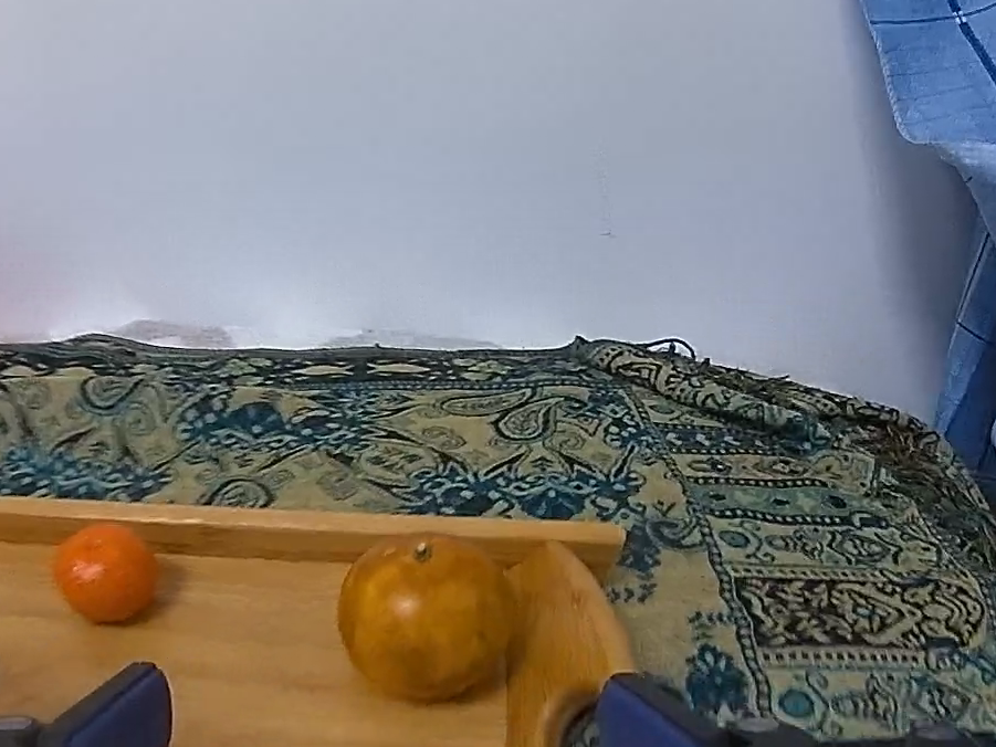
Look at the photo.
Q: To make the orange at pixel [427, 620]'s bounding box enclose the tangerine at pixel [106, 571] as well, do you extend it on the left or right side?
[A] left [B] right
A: A
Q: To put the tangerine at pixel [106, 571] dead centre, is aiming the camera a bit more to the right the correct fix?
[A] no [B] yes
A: A
